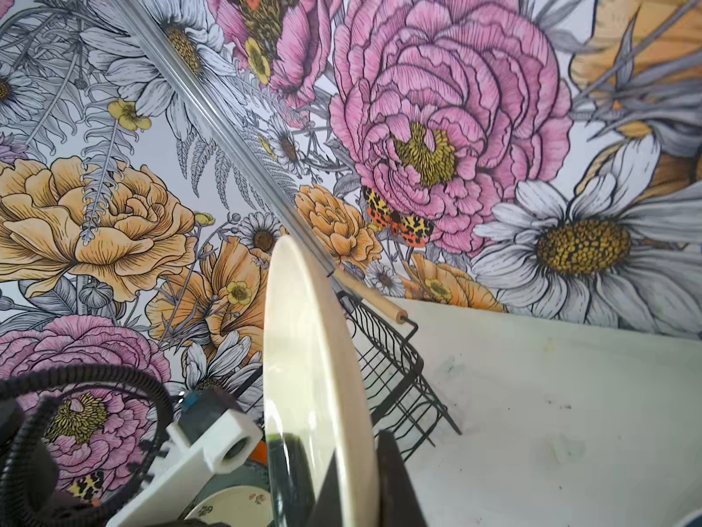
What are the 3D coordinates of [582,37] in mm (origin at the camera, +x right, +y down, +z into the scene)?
(191, -173, 242)

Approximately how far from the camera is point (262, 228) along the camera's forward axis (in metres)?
0.802

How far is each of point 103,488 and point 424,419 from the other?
67.7cm

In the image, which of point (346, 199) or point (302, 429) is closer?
point (302, 429)

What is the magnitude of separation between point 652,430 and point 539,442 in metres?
0.108

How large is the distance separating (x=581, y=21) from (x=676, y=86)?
0.282 feet

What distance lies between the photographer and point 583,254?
35.3 centimetres

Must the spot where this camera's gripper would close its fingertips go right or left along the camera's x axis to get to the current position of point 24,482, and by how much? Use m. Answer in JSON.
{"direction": "left", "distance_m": 0.196}

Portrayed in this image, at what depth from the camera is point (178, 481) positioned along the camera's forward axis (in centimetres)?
19.2

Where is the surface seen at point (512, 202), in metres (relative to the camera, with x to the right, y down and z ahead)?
(0.209, -0.073, 0.375)

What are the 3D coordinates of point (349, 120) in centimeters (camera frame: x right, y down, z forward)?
(-0.1, -21.0, 48.3)

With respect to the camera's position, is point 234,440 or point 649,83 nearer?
point 234,440

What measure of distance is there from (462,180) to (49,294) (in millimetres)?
765

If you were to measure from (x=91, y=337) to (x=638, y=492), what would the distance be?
2.874ft

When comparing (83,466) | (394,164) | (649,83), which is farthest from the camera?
(83,466)

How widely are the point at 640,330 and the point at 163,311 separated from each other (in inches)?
33.93

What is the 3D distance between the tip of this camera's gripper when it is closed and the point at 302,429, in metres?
0.077

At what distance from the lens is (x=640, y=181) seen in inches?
10.64

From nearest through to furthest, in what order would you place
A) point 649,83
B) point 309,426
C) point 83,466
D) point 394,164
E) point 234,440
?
point 309,426
point 234,440
point 649,83
point 394,164
point 83,466

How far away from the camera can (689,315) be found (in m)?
0.312

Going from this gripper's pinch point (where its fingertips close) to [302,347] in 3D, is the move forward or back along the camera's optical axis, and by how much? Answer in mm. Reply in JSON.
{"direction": "forward", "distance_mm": 67}

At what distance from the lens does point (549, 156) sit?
1.024 ft

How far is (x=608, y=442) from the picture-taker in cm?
29.5

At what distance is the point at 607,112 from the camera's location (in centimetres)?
25.8

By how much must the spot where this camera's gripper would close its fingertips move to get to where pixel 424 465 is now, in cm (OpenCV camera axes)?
(10.1, 21.4, 30.9)

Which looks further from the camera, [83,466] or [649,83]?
[83,466]

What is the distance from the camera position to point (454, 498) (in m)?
0.346
